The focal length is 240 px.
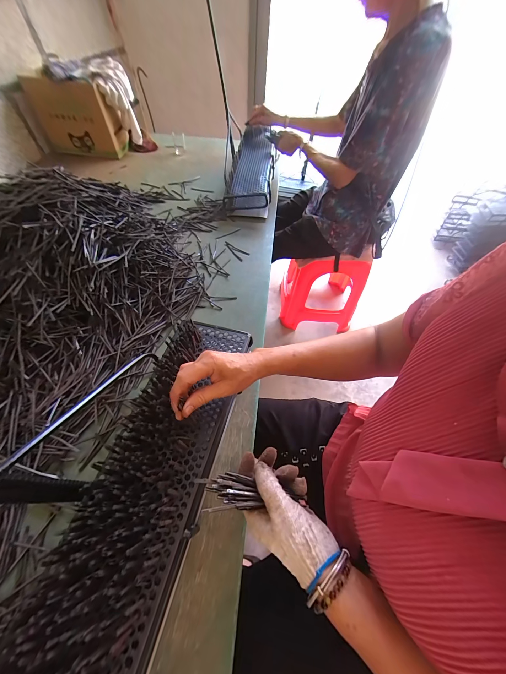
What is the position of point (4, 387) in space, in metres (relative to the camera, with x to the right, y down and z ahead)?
(-0.460, 0.094, 0.441)

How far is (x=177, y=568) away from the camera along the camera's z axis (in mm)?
281

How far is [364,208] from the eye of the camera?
86.2 centimetres

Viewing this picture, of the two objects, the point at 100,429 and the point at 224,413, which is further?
the point at 100,429

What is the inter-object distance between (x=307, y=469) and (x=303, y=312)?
3.035 feet

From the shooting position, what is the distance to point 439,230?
208.1 cm

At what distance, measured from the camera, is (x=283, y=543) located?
253 millimetres

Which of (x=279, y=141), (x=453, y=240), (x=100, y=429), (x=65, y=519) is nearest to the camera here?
(x=65, y=519)

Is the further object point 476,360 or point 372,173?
point 372,173

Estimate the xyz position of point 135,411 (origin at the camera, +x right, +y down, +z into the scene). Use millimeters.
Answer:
(-169, 107, 342)

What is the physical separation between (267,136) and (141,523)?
124.5cm

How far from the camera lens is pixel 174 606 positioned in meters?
0.31

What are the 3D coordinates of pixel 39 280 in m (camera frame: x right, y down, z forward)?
(-0.416, -0.110, 0.464)

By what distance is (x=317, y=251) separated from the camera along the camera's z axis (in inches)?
37.68

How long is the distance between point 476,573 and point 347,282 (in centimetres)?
152.7

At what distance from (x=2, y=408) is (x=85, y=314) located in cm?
21.7

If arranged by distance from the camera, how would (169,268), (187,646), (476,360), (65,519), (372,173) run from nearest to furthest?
(476,360)
(187,646)
(65,519)
(169,268)
(372,173)

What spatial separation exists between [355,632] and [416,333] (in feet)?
0.98

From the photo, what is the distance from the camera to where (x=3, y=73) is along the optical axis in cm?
90.3

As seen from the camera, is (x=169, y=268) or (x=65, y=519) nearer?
(x=65, y=519)

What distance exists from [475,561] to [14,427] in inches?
24.81

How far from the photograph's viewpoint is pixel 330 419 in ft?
1.59

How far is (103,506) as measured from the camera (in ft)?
0.91
